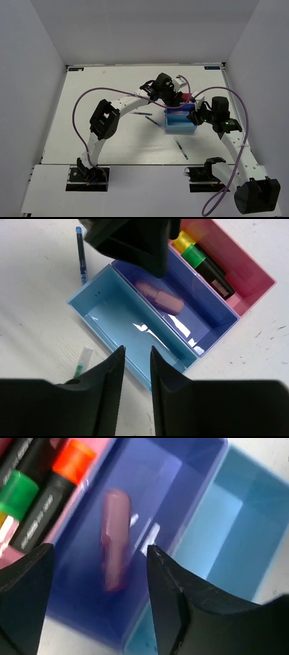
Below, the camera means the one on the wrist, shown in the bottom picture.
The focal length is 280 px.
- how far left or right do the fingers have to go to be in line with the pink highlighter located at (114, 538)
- Close to 1.0 cm to the right.
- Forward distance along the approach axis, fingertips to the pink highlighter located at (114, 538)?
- That'd be 5.2 cm.
